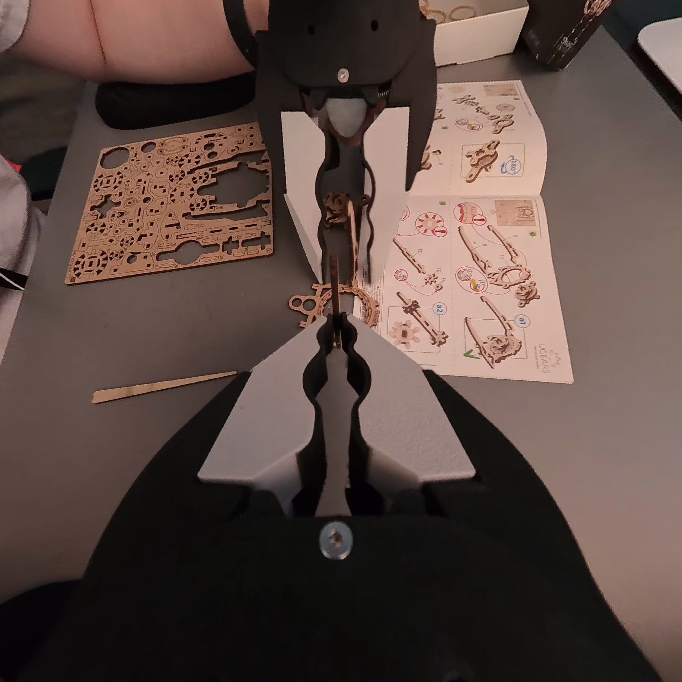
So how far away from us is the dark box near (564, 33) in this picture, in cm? about 24.7 cm
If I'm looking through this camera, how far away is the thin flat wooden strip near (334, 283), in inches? about 5.5 in
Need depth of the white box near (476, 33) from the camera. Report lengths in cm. about 27.5 cm
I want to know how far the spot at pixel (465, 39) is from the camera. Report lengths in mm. about 279 mm
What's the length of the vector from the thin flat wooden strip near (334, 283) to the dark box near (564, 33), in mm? about 326 mm
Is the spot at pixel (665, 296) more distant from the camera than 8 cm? yep
